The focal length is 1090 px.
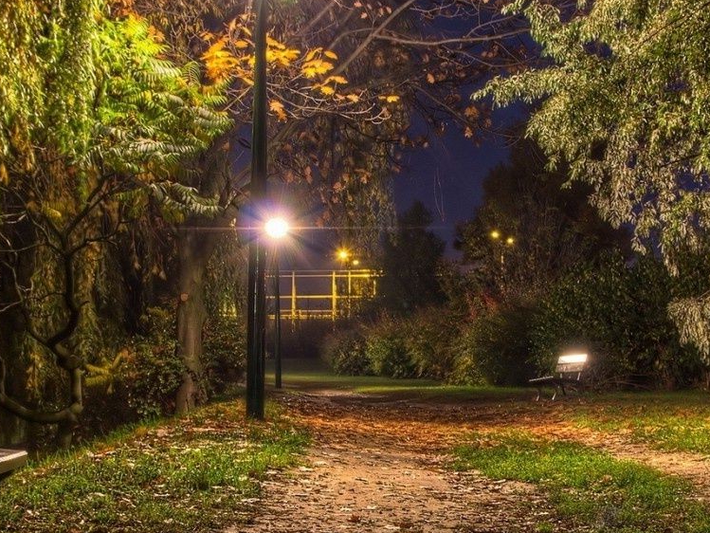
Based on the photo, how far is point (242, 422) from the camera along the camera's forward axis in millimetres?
13846

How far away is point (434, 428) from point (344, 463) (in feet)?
20.1

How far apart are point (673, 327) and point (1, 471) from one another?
2056 centimetres

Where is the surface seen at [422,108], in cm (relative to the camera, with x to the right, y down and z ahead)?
(118, -271, 1898)

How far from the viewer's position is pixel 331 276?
57533mm

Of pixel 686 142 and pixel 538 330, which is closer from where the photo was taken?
pixel 686 142

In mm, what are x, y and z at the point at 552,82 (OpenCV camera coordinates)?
(2871, -2669, 15877)

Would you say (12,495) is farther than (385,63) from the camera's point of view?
No

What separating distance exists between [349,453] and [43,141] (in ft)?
15.4

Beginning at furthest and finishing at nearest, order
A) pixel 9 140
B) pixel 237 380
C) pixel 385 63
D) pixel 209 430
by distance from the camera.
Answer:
1. pixel 237 380
2. pixel 385 63
3. pixel 209 430
4. pixel 9 140

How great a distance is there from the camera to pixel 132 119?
1347 cm

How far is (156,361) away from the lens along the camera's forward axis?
1695 centimetres

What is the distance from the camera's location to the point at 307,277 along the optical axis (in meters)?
59.4

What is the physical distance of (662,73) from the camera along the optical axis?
13.3 meters

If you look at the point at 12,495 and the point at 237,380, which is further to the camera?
the point at 237,380

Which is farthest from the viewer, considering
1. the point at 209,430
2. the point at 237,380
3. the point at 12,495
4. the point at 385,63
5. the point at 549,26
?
the point at 237,380

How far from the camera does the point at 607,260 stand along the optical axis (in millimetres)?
26791

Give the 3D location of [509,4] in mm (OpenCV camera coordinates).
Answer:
(2307, -3880, 16355)

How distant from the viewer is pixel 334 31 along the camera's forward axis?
18715 mm

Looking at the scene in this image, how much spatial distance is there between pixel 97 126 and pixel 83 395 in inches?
169

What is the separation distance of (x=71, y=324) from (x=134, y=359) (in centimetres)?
387

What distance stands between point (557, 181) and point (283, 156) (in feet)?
57.9

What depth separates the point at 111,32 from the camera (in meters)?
12.3
